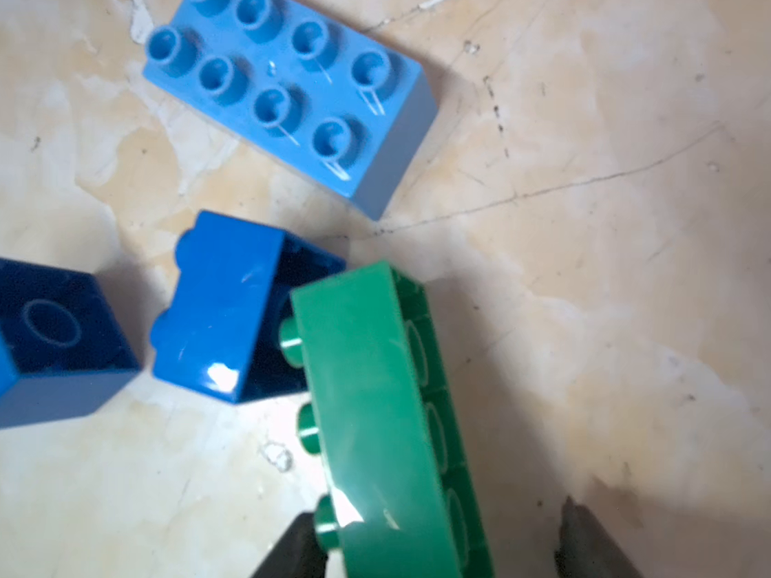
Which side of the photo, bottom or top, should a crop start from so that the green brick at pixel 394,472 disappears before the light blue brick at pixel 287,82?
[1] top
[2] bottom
2
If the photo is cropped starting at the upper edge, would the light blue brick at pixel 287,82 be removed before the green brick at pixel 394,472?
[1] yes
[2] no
1
